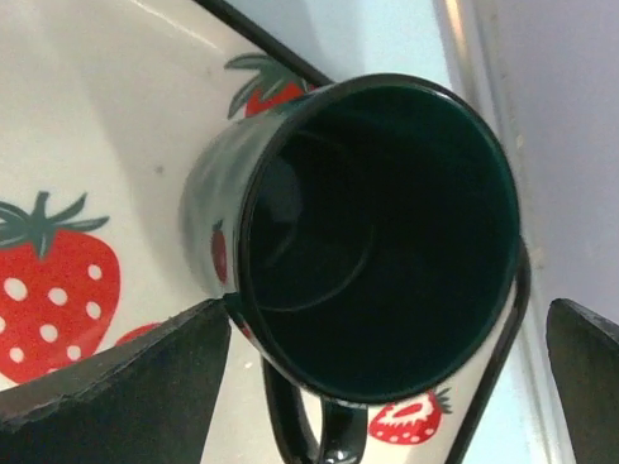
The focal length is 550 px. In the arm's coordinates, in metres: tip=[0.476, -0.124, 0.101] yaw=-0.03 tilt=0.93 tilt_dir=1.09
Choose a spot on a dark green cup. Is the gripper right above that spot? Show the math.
Dark green cup: pixel (350, 206)
Where the gripper would land: (298, 281)
Gap right in the image ≈ 0.019 m
Gap up in the image ≈ 0.028 m
Image right, in the arm's axes = (cos(yaw), sin(yaw)) = (cos(-0.03), sin(-0.03)) = (1.000, -0.030)
Image up, in the arm's axes = (-sin(yaw), cos(yaw)) = (0.030, 1.000)
Move = gap right × image right + gap up × image up = 0.019 × (1.000, -0.030) + 0.028 × (0.030, 1.000) = (0.020, 0.027) m
Target = tip + move = (0.476, -0.124) + (0.020, 0.027) = (0.496, -0.097) m
Length of the move = √(0.020² + 0.027²) = 0.034 m
Lined up (within 0.02 m)? 0.034 ≥ 0.02, so no
